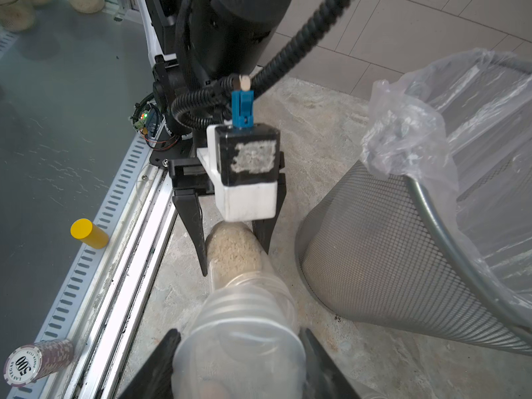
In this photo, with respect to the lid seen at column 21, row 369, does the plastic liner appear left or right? Right
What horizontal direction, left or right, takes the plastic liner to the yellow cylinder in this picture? Left
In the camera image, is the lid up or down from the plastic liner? Down
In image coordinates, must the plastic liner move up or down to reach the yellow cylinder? Down
